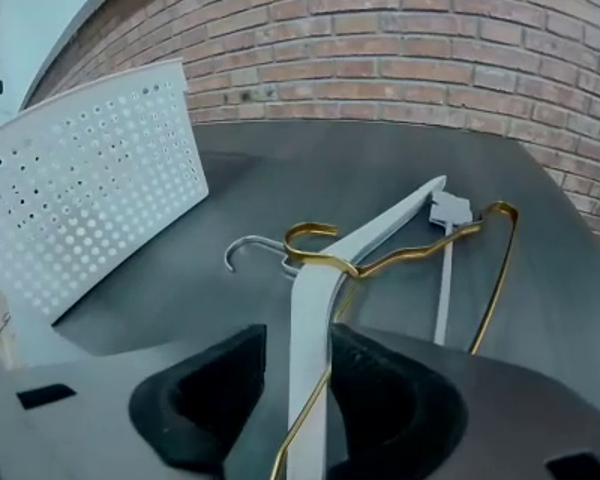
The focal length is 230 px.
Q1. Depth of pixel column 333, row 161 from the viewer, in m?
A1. about 0.410 m

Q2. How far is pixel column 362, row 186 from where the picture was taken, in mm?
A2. about 337 mm

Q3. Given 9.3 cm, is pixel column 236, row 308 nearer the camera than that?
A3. no

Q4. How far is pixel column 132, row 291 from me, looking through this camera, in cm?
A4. about 22.9 cm

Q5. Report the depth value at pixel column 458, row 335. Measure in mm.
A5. about 163 mm

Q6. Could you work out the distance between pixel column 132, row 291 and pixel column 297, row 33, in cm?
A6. about 69.8 cm

